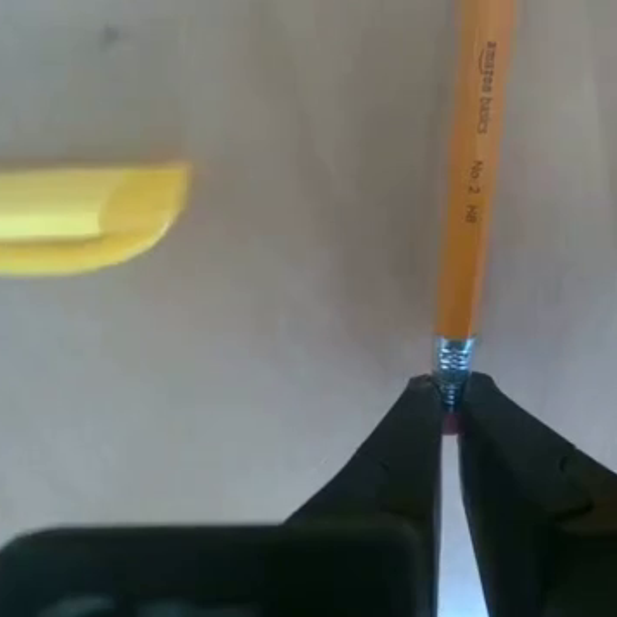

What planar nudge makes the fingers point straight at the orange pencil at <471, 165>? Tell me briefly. It needs 0.3cm to the right and 4.5cm up.
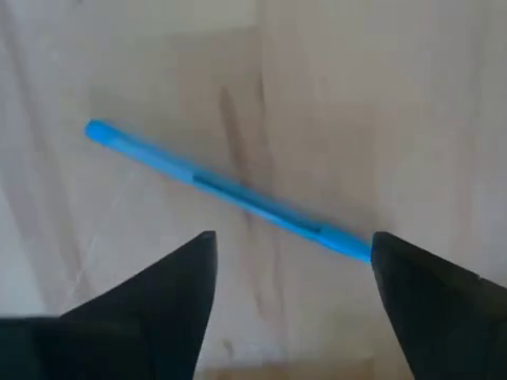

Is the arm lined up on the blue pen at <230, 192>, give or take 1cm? no
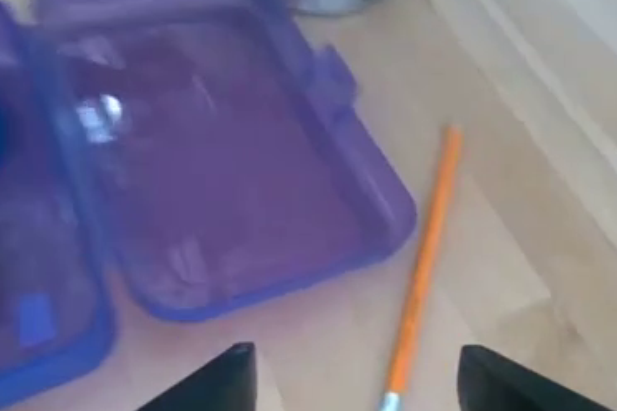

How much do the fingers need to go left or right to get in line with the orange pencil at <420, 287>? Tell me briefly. It's 4.0cm to the right.
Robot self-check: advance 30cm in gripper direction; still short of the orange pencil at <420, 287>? no
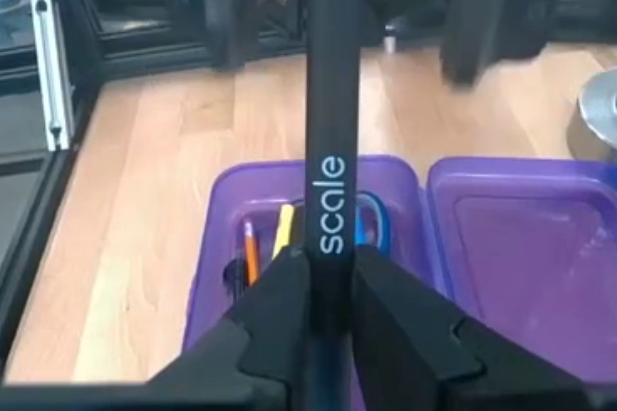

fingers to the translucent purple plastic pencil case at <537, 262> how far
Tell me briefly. 27.2cm.
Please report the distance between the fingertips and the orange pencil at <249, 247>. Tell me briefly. Around 26.2cm to the orange pencil at <249, 247>.
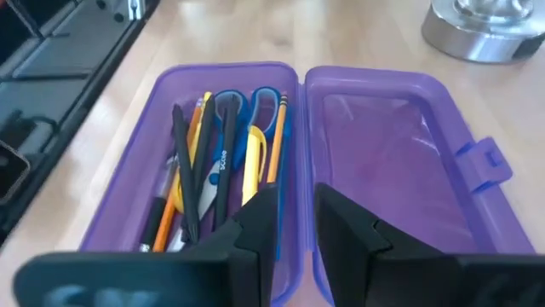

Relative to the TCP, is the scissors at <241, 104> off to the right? no
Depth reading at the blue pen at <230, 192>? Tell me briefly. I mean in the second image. Around 15.3cm.
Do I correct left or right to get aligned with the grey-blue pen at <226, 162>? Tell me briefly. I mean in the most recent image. Hmm, left.
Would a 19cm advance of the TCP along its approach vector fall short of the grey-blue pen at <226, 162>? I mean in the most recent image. no
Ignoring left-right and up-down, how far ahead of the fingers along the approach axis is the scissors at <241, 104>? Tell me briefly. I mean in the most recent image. Around 17.6cm forward.
